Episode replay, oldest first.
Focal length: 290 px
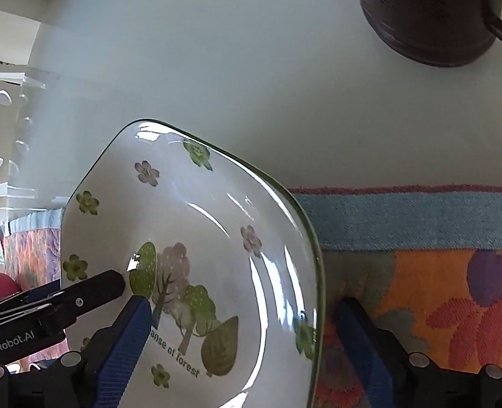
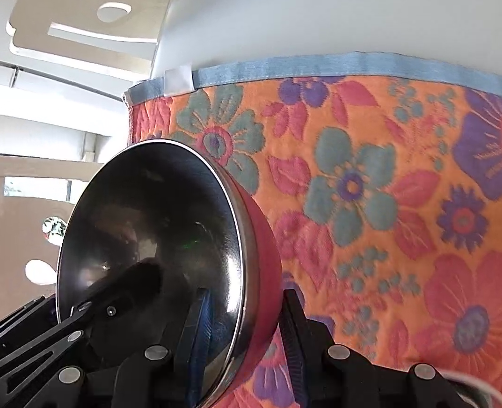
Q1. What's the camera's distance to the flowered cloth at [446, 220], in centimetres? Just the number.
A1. 16.1

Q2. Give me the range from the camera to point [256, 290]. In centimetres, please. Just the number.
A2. 9.1

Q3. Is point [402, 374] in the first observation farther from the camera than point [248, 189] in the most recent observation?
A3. no

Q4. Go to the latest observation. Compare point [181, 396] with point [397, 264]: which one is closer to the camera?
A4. point [181, 396]

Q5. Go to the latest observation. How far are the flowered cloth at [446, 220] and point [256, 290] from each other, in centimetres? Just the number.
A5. 14.9

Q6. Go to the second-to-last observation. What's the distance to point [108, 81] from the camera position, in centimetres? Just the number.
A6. 21.9

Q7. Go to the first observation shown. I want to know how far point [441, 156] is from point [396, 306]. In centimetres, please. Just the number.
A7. 6.6

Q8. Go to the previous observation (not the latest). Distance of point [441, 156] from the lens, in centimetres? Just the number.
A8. 10.2

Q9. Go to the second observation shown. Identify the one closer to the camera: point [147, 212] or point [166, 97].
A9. point [147, 212]

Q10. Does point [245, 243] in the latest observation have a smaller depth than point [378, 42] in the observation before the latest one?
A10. yes

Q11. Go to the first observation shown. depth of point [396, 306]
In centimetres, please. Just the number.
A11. 10.4

